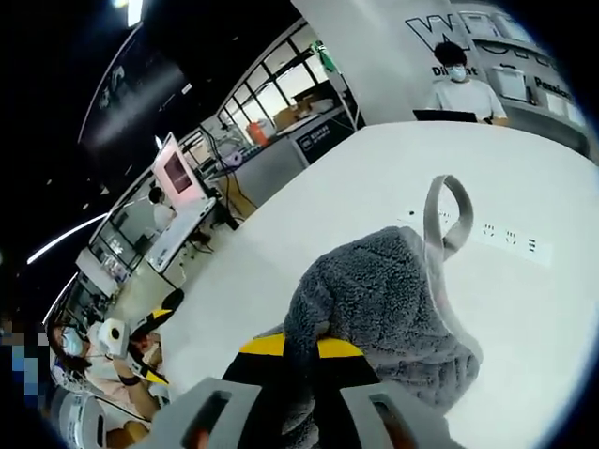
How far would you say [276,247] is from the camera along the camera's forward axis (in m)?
0.437

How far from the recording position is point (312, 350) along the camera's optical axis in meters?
0.087

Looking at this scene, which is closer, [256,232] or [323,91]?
[256,232]

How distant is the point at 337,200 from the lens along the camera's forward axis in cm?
45.6

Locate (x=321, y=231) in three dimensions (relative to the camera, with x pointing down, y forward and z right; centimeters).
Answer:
(1.4, 39.8, 4.5)

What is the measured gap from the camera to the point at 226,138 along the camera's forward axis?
3664 mm

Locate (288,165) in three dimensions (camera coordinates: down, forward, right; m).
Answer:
(-0.615, 2.003, -0.113)

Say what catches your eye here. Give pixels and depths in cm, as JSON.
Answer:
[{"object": "grey fleece towel", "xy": [375, 300], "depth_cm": 8.8}]

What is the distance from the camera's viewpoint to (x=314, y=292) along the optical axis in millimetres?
95

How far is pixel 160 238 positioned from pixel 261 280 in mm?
545

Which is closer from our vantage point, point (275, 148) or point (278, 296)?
point (278, 296)

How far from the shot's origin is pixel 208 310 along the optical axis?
0.389 metres

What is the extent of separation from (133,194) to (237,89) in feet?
13.673

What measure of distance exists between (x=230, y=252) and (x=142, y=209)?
599.3cm

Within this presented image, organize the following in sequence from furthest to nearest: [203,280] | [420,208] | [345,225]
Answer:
1. [203,280]
2. [345,225]
3. [420,208]

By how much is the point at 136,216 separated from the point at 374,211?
6.475 meters

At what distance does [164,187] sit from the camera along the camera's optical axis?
25.28 inches

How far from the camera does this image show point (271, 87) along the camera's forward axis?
11.824ft
